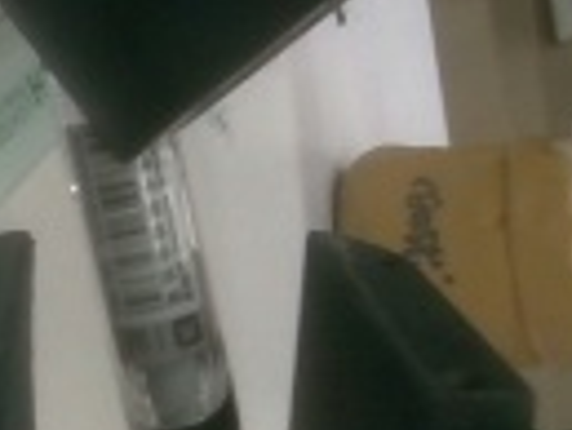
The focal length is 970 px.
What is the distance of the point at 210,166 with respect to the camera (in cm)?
26.5

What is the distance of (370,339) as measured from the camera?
8.7cm

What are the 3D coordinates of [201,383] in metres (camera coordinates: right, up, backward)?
(-0.009, -0.017, -0.098)

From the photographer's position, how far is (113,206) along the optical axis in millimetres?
91

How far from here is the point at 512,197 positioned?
1.071 ft

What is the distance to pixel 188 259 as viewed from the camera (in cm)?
9.6

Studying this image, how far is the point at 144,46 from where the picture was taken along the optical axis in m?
0.08

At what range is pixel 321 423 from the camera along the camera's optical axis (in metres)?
0.10

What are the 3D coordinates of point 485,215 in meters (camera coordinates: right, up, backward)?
(0.061, 0.000, -0.327)

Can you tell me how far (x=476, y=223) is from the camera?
32.7cm

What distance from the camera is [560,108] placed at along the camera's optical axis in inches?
65.92

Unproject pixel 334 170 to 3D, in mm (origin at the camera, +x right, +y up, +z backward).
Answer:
(16, 16, -359)
